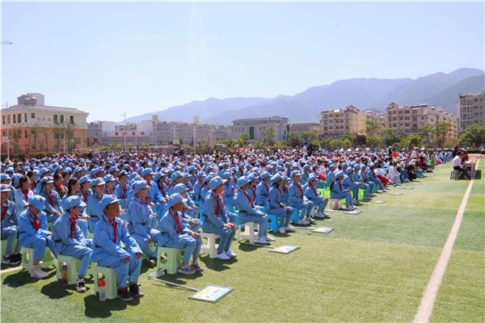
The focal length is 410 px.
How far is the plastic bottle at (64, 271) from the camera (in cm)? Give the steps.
Opposite edges: (64, 262), (64, 283)
Physical span ≈ 35.5 cm
Span in pixels = 283 - 262 = 21 px
Depth = focal length × physical span / span in pixels = 410 × 35.5 / 21 = 693.1 cm
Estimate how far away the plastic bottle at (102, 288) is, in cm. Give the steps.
Opposite edges: (101, 276), (101, 300)
Physical span ≈ 36.7 cm
Span in pixels = 300 - 276 = 24 px
Depth = focal length × physical span / span in pixels = 410 × 36.7 / 24 = 627.0 cm
